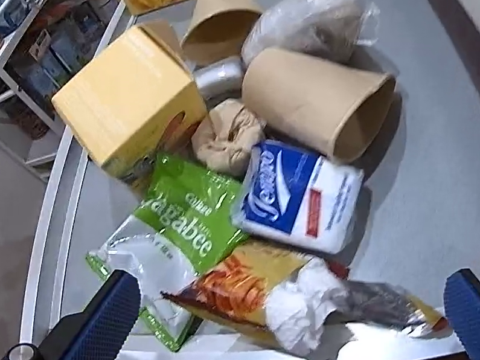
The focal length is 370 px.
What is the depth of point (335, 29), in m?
0.247
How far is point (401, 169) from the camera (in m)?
0.240
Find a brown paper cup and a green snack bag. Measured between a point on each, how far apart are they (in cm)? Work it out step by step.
Brown paper cup: at (331, 106), depth ≈ 21.9 cm
Green snack bag: at (180, 231), depth ≈ 24.1 cm
Offset across the image ≈ 12.7 cm
Depth offset = 24.1 − 21.9 = 2.2 cm
Straight-line distance = √(offset across the image² + depth offset²) = √(12.7² + 2.2²) = 12.9 cm
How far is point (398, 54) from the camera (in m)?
0.294
